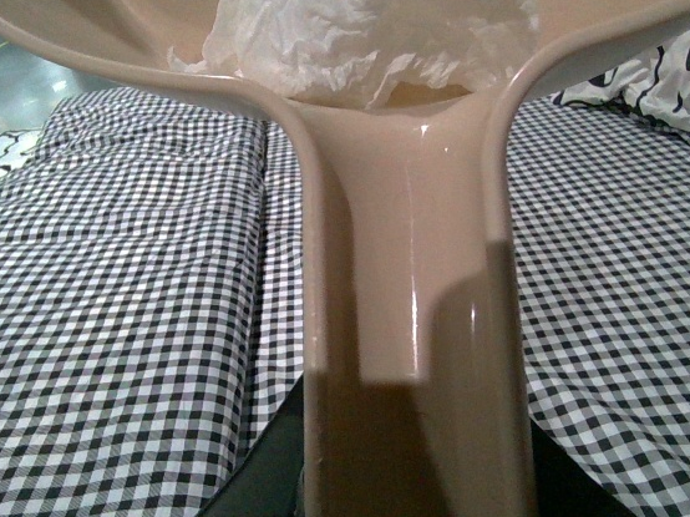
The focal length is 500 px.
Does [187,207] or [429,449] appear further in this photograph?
[187,207]

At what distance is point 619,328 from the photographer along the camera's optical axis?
550 mm

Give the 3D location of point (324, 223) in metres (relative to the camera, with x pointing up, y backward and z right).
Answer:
(0.005, -0.074, -0.003)

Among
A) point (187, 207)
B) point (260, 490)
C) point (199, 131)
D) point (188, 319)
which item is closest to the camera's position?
point (260, 490)

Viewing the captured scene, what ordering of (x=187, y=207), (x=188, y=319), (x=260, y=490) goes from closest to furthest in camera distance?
(x=260, y=490), (x=188, y=319), (x=187, y=207)

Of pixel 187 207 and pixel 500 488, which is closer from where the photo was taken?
pixel 500 488

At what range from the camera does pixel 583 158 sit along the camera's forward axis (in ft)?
2.76

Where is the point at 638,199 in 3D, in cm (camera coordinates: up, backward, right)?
(8.7, -73.0, 43.5)

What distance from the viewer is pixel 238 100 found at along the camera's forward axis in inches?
3.22

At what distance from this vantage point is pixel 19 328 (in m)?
0.58

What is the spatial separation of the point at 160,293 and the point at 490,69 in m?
0.56

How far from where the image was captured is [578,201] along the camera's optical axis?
0.75 meters

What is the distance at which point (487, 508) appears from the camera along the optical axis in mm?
69

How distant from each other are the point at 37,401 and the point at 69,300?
153mm

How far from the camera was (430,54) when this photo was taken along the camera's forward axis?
0.321 feet

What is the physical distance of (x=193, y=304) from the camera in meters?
0.58

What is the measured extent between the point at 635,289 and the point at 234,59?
0.60 metres

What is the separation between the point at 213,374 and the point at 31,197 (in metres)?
0.58

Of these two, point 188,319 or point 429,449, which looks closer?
point 429,449

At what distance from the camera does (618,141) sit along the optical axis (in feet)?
2.87

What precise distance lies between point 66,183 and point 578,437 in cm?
88.2

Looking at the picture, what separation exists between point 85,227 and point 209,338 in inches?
13.69

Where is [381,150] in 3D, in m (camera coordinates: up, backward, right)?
(0.020, -0.093, 0.007)
